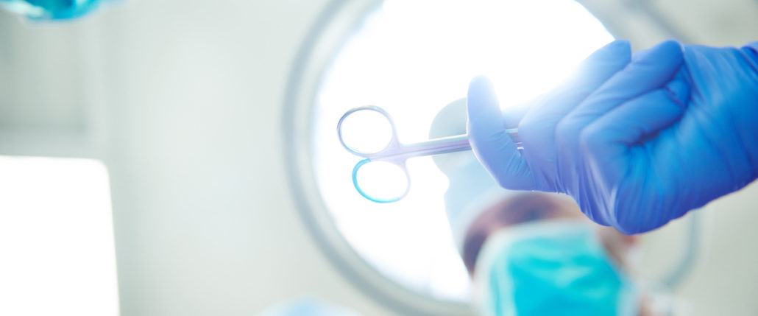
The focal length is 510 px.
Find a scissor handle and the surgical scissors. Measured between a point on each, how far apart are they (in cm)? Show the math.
Scissor handle: pixel (368, 108), depth ≈ 30.3 cm
Surgical scissors: pixel (403, 151), depth ≈ 30.3 cm
Offset across the image ≈ 3.3 cm
Depth offset = 30.3 - 30.3 = 0.0 cm
Total distance = √(offset across the image² + depth offset²) = √(3.3² + 0.0²) = 3.3 cm
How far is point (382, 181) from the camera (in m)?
0.352
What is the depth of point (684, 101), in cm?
29.0
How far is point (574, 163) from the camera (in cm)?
29.4
